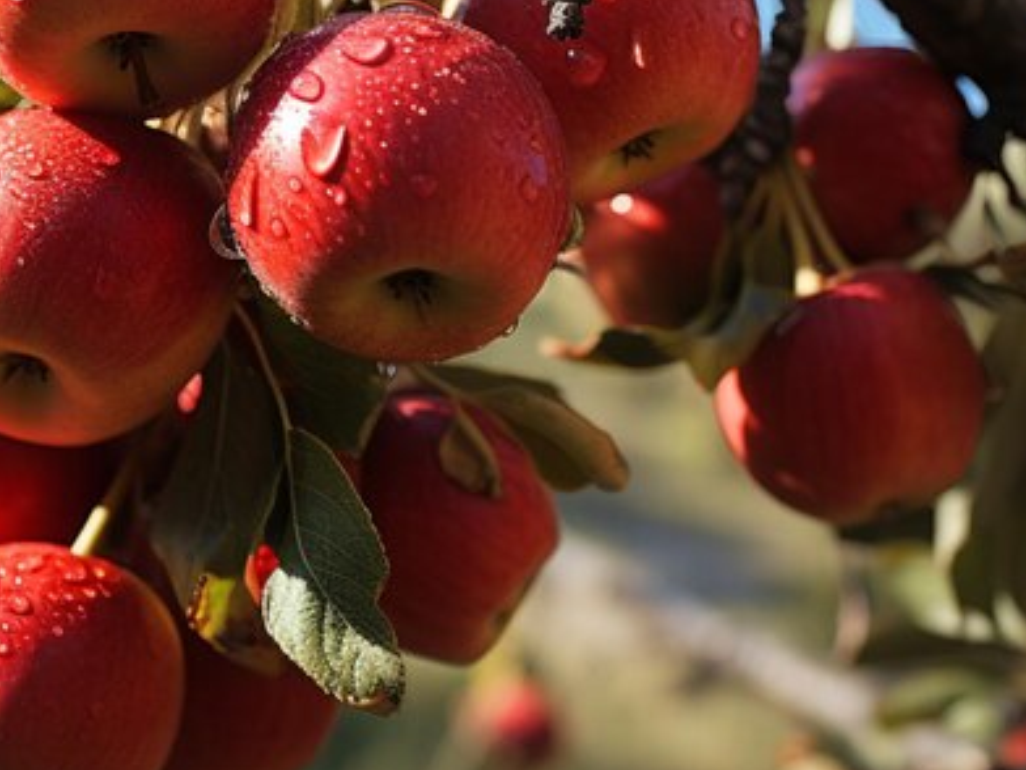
Prompt: Tell me how far into the scene the green leaf at (x=218, y=483) sits, measured from the camera. Measure in cm.
Response: 53.3 cm

Prompt: What's the camera's distance to the apple at (x=399, y=184), in cm?
Response: 47.1 cm

Prompt: Which lies at the greater depth: the surface at (x=734, y=231) or the surface at (x=263, y=234)?
Response: the surface at (x=734, y=231)

Prompt: Camera-to-surface at (x=757, y=326) range, in cm?
Response: 58.7 cm

Prompt: Please tell me the depth of the surface at (x=503, y=517) as seen from the camera. Measure in cm.
Response: 56.0 cm

